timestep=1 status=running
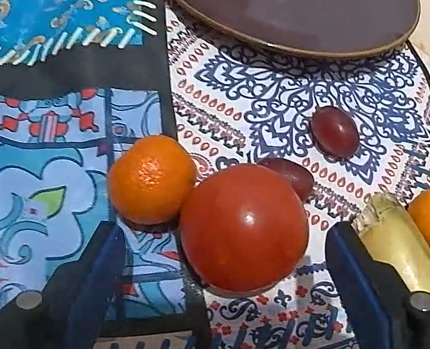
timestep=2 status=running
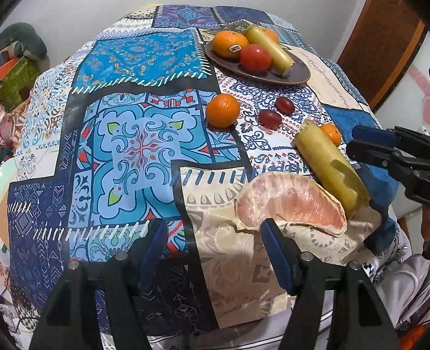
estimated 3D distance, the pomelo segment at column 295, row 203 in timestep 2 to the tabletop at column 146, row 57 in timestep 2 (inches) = 12.1
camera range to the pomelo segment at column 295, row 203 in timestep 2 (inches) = 4.9
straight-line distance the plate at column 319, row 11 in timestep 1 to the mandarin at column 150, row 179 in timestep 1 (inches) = 6.5
